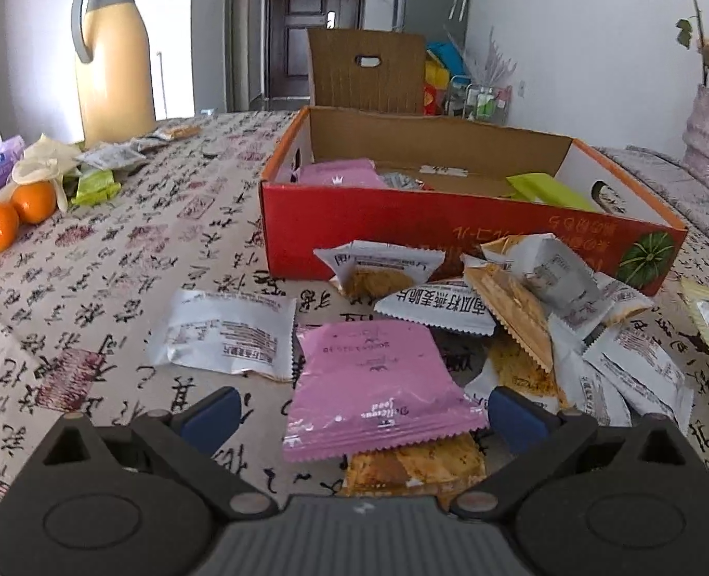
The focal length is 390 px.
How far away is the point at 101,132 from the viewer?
504mm

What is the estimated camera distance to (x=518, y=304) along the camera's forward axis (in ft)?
0.580

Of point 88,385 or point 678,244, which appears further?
point 678,244

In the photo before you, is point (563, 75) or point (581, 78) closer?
point (581, 78)

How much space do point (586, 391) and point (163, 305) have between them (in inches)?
9.76

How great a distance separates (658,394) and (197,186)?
439 mm

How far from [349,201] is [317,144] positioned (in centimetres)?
23.0

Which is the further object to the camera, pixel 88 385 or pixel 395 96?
pixel 395 96

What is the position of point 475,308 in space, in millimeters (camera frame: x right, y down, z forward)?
(59, 10, 184)

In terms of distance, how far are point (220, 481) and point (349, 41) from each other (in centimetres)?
126.4

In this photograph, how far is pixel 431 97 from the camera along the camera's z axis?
70.73 inches

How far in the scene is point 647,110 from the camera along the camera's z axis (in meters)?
0.829

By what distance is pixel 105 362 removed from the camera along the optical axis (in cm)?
19.1

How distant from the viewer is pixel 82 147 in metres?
0.440

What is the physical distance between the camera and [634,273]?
248 mm

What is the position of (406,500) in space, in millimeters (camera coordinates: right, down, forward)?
(9, 36, 59)

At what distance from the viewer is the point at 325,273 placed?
0.255 metres
